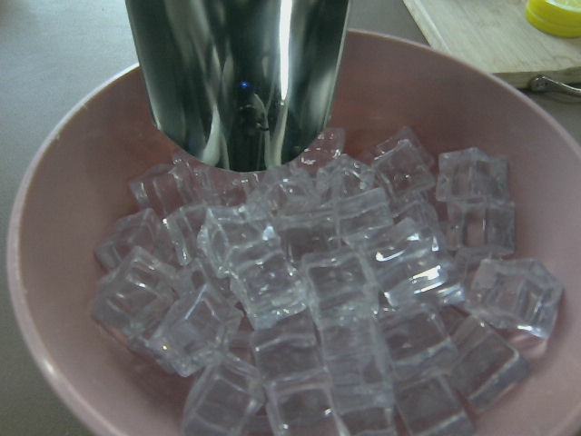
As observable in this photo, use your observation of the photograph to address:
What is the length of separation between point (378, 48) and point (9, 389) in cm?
24.1

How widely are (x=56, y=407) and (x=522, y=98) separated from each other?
0.254 m

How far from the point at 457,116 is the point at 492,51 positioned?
0.183 metres

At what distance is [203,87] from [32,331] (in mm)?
94

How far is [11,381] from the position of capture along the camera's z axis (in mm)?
197

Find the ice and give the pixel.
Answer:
(284, 194)

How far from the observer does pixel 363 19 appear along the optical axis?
40.9cm

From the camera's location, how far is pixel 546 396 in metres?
0.133

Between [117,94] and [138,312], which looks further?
[117,94]

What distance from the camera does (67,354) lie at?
135 millimetres

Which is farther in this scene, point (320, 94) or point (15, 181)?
point (15, 181)

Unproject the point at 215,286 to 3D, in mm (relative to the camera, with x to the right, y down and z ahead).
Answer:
(-31, 27, 173)

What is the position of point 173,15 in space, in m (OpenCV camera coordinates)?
(-0.034, -0.060, 0.123)

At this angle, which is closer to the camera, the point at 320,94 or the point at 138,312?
the point at 320,94

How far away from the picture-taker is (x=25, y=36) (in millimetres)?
374

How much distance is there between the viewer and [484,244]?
0.198 metres

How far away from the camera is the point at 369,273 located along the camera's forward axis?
16.4 centimetres

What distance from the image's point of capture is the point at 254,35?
128 mm
